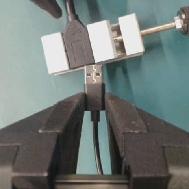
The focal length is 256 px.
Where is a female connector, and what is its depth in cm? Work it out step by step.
Position in the image: (78, 46)
Endpoints: (63, 36), (87, 30)
Size in pixels = sqrt((87 - 63)**2 + (36 - 30)**2) = 25 px
Real size ~ 1.5 cm
Depth = focal length * real size / size in pixels = 256 * 1.5 / 25 = 15.4 cm
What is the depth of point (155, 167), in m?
0.07
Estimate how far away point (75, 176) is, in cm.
7.3
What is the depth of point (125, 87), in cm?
17.5
